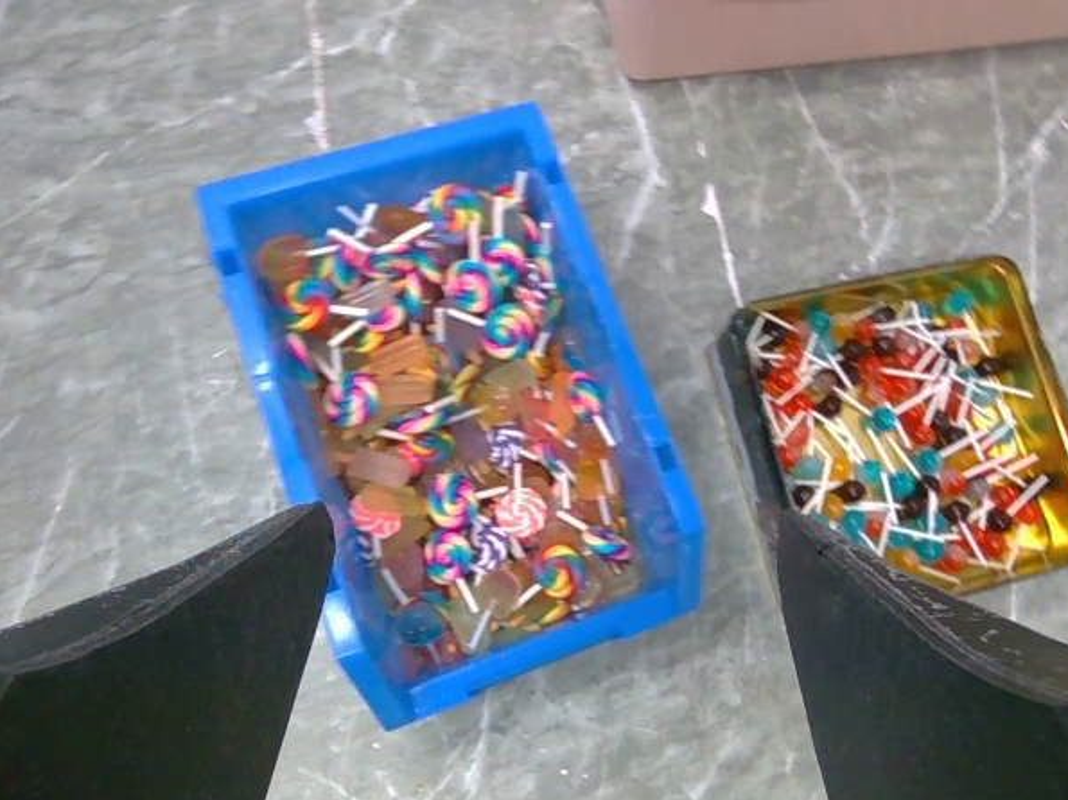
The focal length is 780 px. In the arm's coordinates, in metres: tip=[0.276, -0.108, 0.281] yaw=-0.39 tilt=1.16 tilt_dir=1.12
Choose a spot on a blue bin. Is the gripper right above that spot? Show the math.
Blue bin: at (444, 449)
Spot straight below the gripper: (501, 600)
Offset right in the image ≈ -0.031 m
Offset up in the image ≈ 0.072 m
Image right, in the arm's axes = (cos(yaw), sin(yaw)) = (cos(-0.39), sin(-0.39)) = (0.925, -0.380)
Image up, in the arm's axes = (-sin(yaw), cos(yaw)) = (0.380, 0.925)
Move = offset right * image right + offset up * image up = -0.031 * (0.925, -0.380) + 0.072 * (0.380, 0.925) = (-0.001, 0.078) m
Target = tip + move = (0.276, -0.108) + (-0.001, 0.078) = (0.275, -0.030) m
Length of the move = sqrt((-0.001)^2 + 0.078^2) = 0.078 m
Lined up (within 0.02 m)? 0.078 >= 0.02, so no
